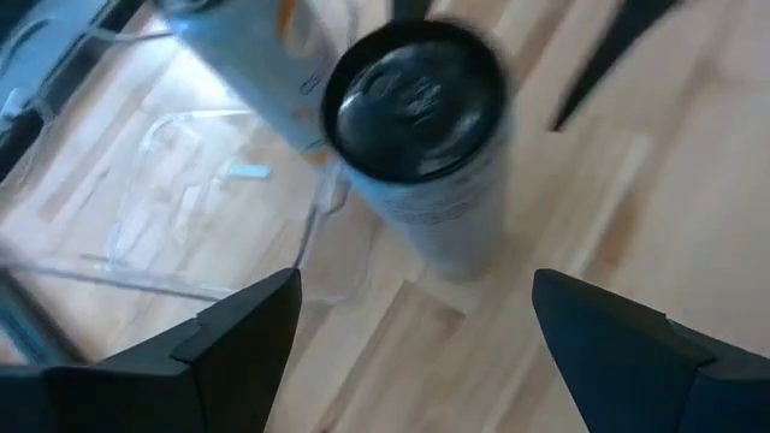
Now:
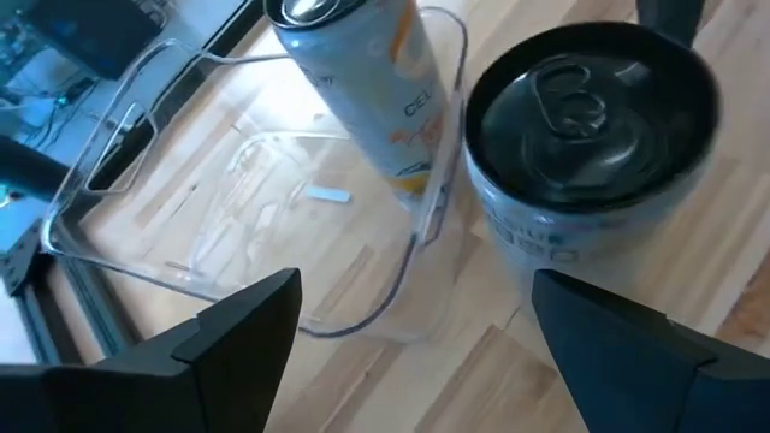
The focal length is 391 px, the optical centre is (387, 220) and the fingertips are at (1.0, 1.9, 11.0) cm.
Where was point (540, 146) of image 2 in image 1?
[391, 134]
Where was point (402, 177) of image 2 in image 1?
[312, 150]
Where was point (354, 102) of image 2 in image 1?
[251, 83]
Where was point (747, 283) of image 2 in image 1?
[605, 225]
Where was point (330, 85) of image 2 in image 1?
[225, 67]
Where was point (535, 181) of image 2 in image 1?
[397, 161]
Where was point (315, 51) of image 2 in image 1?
[202, 34]
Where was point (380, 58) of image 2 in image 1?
[267, 40]
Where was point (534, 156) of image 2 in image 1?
[389, 143]
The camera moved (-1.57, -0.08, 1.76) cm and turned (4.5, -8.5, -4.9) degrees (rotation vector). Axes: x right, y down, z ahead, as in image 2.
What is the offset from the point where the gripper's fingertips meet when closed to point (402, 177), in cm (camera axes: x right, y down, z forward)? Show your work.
Same point in image 1: (312, 150)
Lens distortion: small
With the camera's turn undone = (312, 150) rotated by (-4.5, 8.5, 4.9) degrees = (376, 179)
Shift in x = 376 - 402 = -26 px
Pixels from centre = 376 - 387 = -11 px
Depth = (focal length × move right - pixels from centre × move ahead) / shift = (391 × (-1.57) - (-11) × 1.76) / (-26) = (-613.87 - (-19.36)) / (-26) = -594.51 / (-26) = 22.9 cm
Right of the camera = (x - centre x) × depth / focal length = (402 - 387) × 22.9 / 391 = 0.9 cm
Down from the camera = (y - centre y) × depth / focal length = (177 - 220) × 22.9 / 391 = -2.5 cm
From the fingertips = (right, down, depth) - fingertips = (0.9, -2.5, 22.9) - (1.0, 1.9, 11.0) = (-0.1, -4.4, 11.9) cm
Would closing now pinch that exact spot? no
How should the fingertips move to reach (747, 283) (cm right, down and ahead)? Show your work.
Same point in image 1: (605, 225)
Lens distortion: small
With the camera's turn undone = (605, 225) rotated by (-4.5, 8.5, 4.9) degrees = (687, 281)
Shift in x = 687 - 747 = -60 px
Pixels from centre = 687 - 387 = 300 px
Depth = (focal length × move right - pixels from centre × move ahead) / shift = (391 × (-1.57) - 300 × 1.76) / (-60) = (-613.87 - 528) / (-60) = -1141.87 / (-60) = 19.0 cm
Right of the camera ≈ 17.7 cm
Down from the camera ≈ 3.1 cm
From the fingertips = (right, down, depth) - fingertips = (17.7, 3.1, 19.0) - (1.0, 1.9, 11.0) = (16.7, 1.2, 8.0) cm
Would closing now pinch that exact spot? no
